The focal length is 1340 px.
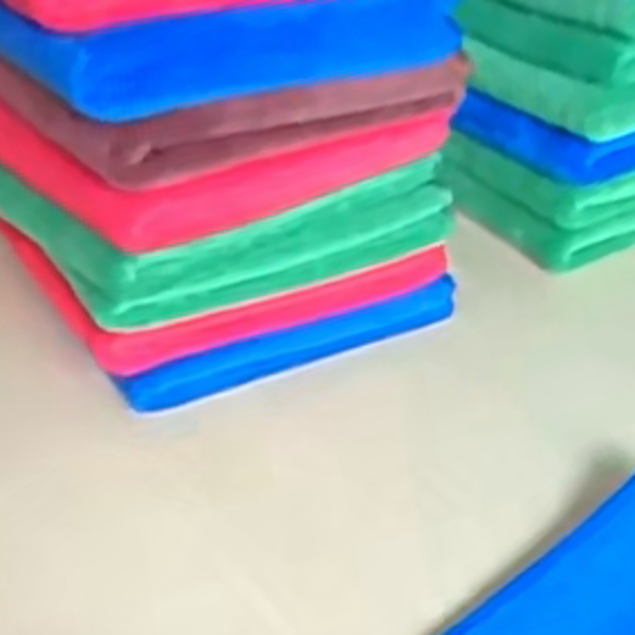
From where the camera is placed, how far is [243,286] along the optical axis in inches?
22.62

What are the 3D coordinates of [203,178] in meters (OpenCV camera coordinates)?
(-0.043, -0.052, 0.518)

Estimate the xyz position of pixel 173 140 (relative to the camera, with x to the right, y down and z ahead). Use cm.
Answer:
(-5.2, -6.5, 50.3)

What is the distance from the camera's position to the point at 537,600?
0.494 metres

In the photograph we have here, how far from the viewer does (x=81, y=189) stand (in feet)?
1.707

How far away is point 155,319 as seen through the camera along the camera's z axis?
1.848 ft

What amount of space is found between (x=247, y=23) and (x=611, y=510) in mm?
235

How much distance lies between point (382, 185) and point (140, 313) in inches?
4.82

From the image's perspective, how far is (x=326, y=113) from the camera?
0.538 m

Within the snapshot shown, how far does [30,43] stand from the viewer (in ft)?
1.708

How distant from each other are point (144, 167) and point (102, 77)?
0.035m

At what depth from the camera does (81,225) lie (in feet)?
1.729

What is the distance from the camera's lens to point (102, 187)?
1.687ft

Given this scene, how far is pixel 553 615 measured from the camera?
1.598 ft

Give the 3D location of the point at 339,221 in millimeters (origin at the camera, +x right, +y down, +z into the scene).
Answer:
(10, -41, 583)
